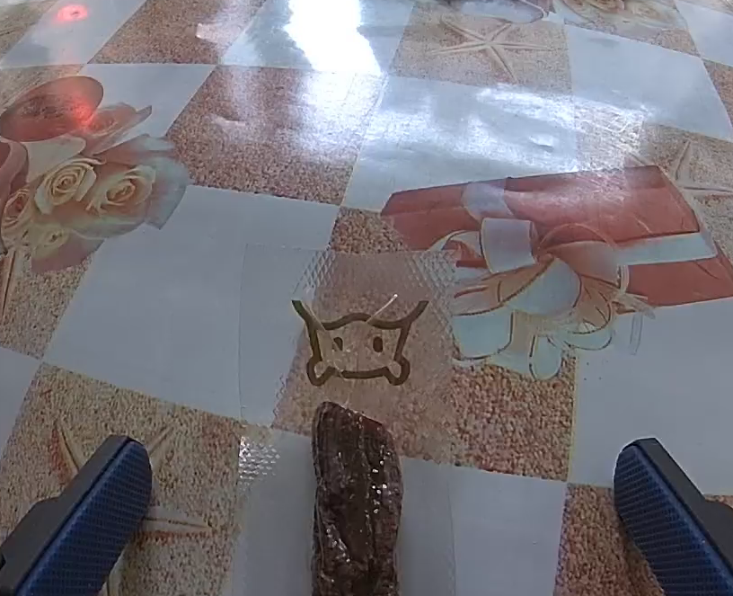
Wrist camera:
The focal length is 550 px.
From this vantage point, how far off is the surface at (498, 46)?
(A) 299mm
(B) 192mm
B
between the surface at (302, 475) and the surface at (61, 92) which is further from camera
(A) the surface at (61, 92)
(B) the surface at (302, 475)
A
Say how much deeper the surface at (141, 238) sits than the surface at (556, 558).
(A) 46mm
(B) 75mm
A
Give me the range from the camera to the surface at (586, 589).
(A) 95mm
(B) 49mm
A
How far does the camera sit from the surface at (635, 587)?
(A) 449mm
(B) 94mm
(C) 206mm
B
In three-dimensional space, how far apart are the surface at (61, 92) and the surface at (556, 558)?
(A) 228mm
(B) 134mm
A
